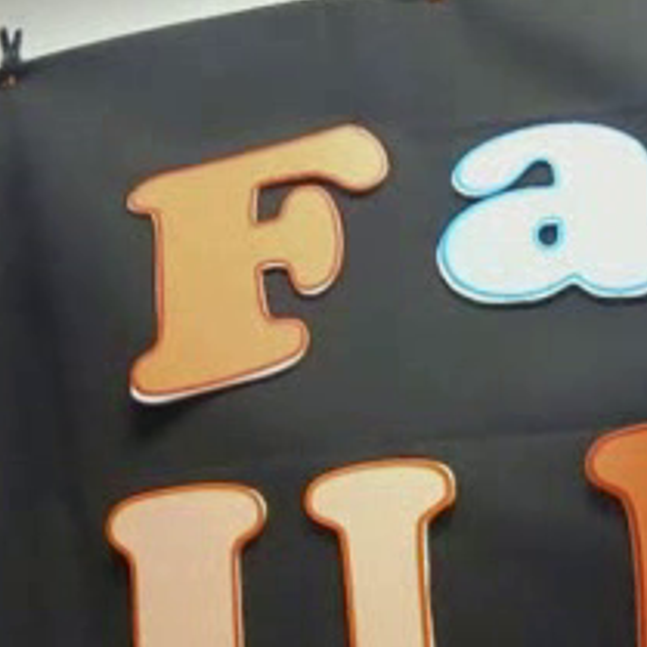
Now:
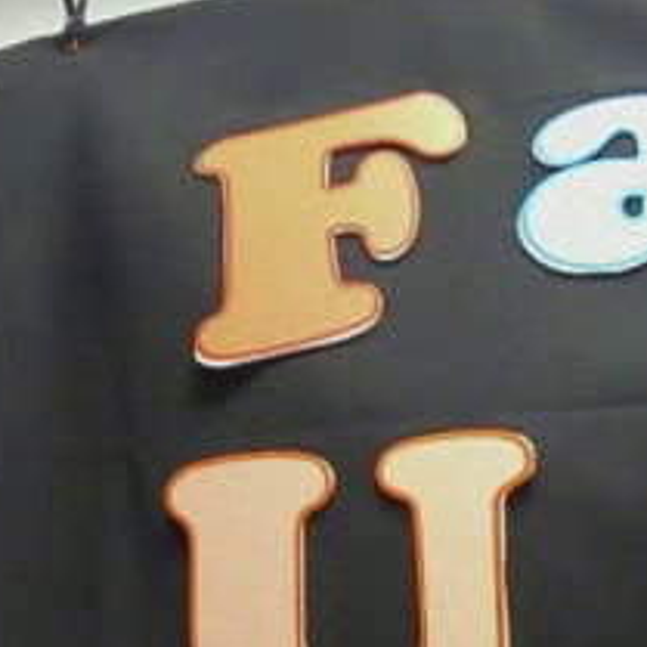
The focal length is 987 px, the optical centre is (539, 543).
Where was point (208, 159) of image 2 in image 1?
[141, 197]
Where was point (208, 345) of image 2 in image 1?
[143, 381]
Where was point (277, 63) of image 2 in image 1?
[206, 97]
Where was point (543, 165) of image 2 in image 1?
[462, 196]
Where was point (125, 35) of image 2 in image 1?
[59, 71]
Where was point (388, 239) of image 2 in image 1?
[313, 274]
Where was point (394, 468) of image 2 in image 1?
[322, 497]
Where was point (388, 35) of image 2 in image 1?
[314, 67]
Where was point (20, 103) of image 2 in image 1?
out of view
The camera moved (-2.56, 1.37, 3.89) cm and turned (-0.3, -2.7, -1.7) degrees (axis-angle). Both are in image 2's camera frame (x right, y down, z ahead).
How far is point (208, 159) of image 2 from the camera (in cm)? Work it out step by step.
Match in image 1: (141, 197)
Lens distortion: too large to triangulate
Depth by eye ≈ 87.0 cm
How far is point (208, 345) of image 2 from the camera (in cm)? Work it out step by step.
Match in image 1: (143, 381)
Lens distortion: too large to triangulate
Depth by eye ≈ 81.3 cm
